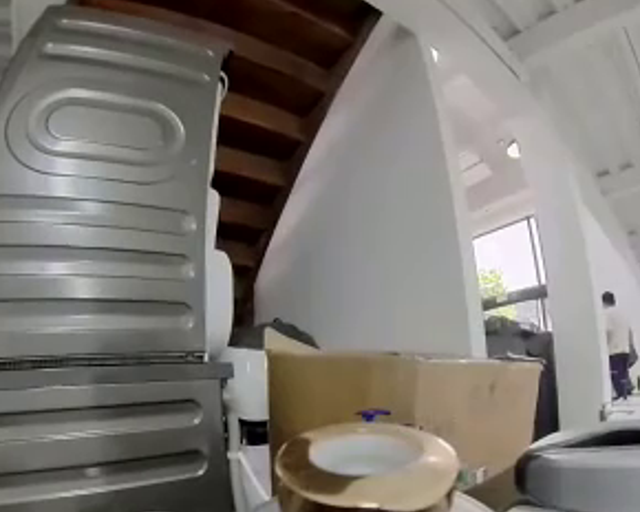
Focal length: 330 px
For this photo, is the spot at 484,195 or the spot at 400,175 closer to the camera? spot at 400,175
What distance separates the spot at 404,87 from the spot at 246,126? In feet, please. Digits only. 2.7
I'd like the distance from the camera to the spot at 374,274. In feet, please. Digits only. 4.8
Could you estimate how far the spot at 588,480 is from the camera? In feet, please. Digits only. 0.3
From the spot at 400,175, how far is the spot at 484,195? In feet, please. Digits only. 9.6
